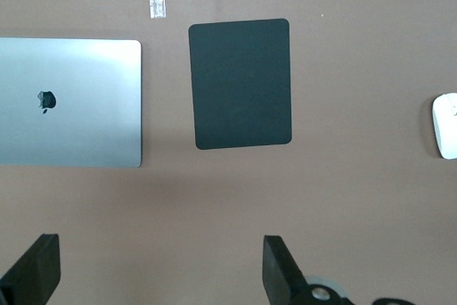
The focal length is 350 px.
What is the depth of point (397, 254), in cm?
61.7
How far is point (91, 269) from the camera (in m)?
0.62
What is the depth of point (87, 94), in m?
0.56
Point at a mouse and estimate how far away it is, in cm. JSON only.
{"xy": [450, 125], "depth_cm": 56.6}
